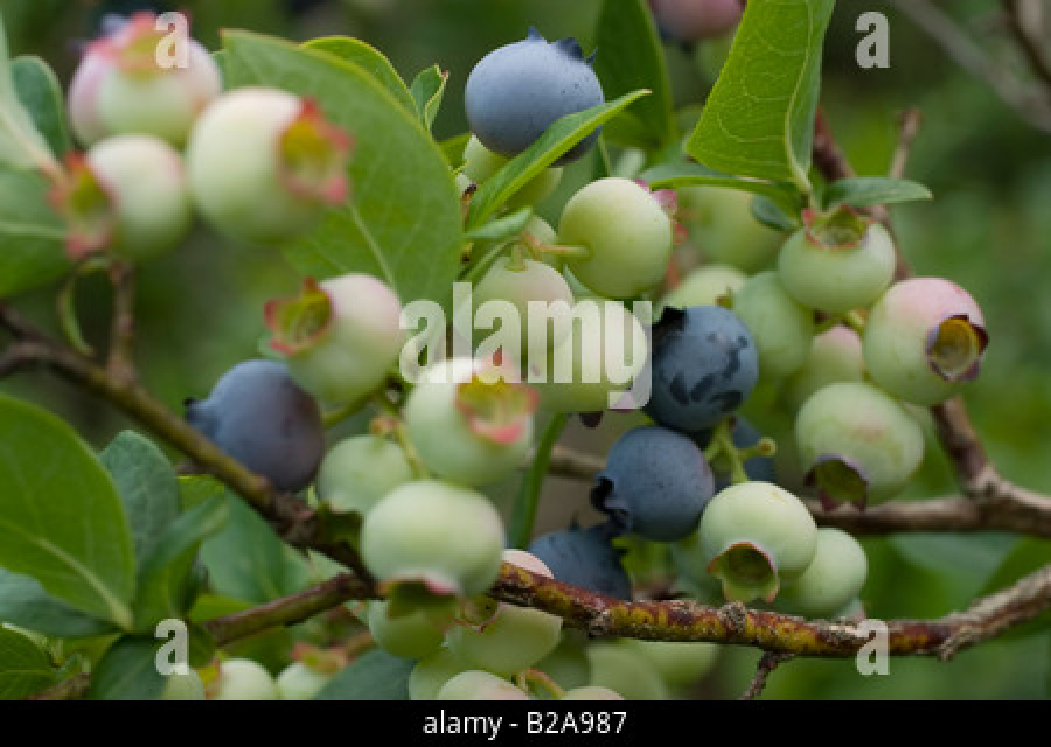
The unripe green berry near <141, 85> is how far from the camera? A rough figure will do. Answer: About 16cm.
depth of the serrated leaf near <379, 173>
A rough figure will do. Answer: Around 18cm.
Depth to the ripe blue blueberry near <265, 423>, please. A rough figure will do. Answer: It's about 18cm away.
